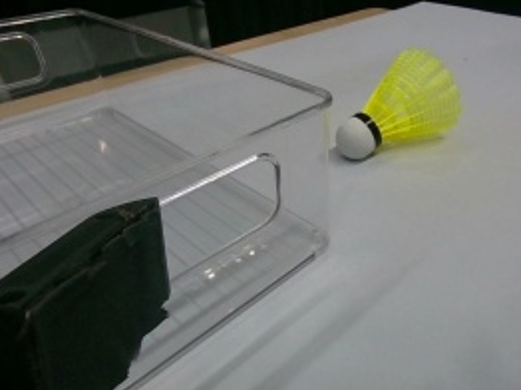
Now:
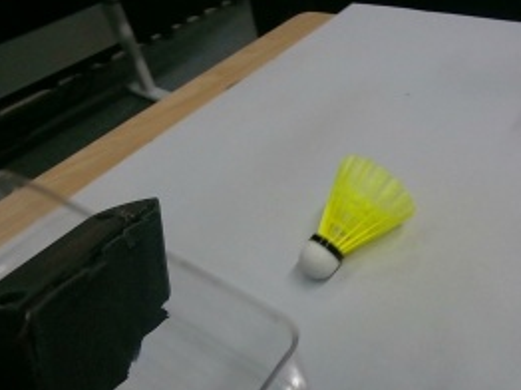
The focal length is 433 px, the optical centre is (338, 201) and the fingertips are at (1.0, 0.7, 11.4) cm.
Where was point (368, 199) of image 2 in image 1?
[416, 85]
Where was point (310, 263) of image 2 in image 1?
[347, 137]
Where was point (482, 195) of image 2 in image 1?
out of view
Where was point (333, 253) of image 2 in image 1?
[372, 133]
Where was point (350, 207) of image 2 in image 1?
[396, 91]
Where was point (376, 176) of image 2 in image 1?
[429, 64]
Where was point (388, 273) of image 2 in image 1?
[424, 166]
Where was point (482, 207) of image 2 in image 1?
out of view
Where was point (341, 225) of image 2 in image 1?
[384, 107]
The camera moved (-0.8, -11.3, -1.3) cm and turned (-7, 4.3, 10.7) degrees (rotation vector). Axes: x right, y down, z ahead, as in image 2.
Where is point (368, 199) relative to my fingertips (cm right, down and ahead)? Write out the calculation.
Same point in image 1: (416, 85)
Lens distortion: small
Corrected for the turn = (416, 85) rotated by (7, -4.3, -10.7) degrees = (357, 18)
Parallax in y = 18 − 199 = -181 px
Pixels from centre = 18 − 201 = -183 px
Depth = (focal length × move down − pixels from centre × move ahead) ÷ parallax = (433 × (-11.3) − (-183) × (-1.3)) ÷ (-181) = (-4892.9 − 237.9) ÷ (-181) = -5130.8 ÷ (-181) = 28.3 cm
Right of the camera = (x − centre x) × depth ÷ focal length = (368 − 338) × 28.3 ÷ 433 = 2.0 cm
Down from the camera = (y − centre y) × depth ÷ focal length = (199 − 201) × 28.3 ÷ 433 = -0.1 cm
From the fingertips = (right, down, depth) − fingertips = (2.0, -0.1, 28.3) − (1.0, 0.7, 11.4) = (1.0, -0.8, 16.9) cm
If I closed now, would that point be between the fingertips? no
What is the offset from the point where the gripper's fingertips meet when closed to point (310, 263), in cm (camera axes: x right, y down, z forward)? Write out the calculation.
Same point in image 1: (347, 137)
Lens distortion: small
Corrected for the turn = (347, 137) rotated by (7, -4.3, -10.7) degrees = (297, 84)
Parallax in y = 84 − 263 = -179 px
Pixels from centre = 84 − 201 = -117 px
Depth = (focal length × move down − pixels from centre × move ahead) ÷ parallax = (433 × (-11.3) − (-117) × (-1.3)) ÷ (-179) = (-4892.9 − 152.1) ÷ (-179) = -5045 ÷ (-179) = 28.2 cm
Right of the camera = (x − centre x) × depth ÷ focal length = (310 − 338) × 28.2 ÷ 433 = -1.8 cm
Down from the camera = (y − centre y) × depth ÷ focal length = (263 − 201) × 28.2 ÷ 433 = 4.0 cm
From the fingertips = (right, down, depth) − fingertips = (-1.8, 4.0, 28.2) − (1.0, 0.7, 11.4) = (-2.8, 3.3, 16.8) cm
If I closed now, would that point be between the fingertips? no
